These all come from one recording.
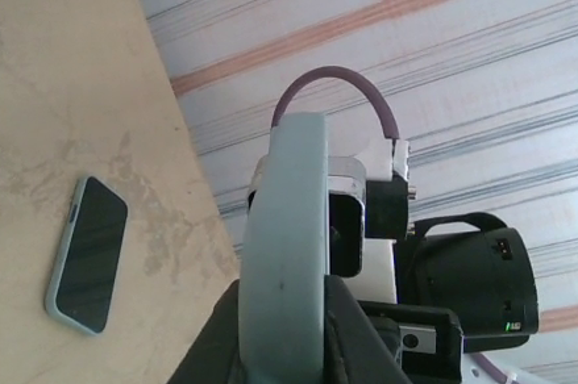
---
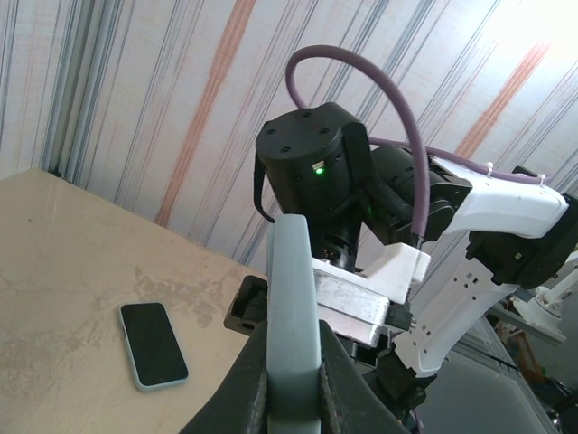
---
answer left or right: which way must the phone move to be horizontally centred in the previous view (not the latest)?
right
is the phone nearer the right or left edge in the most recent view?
left
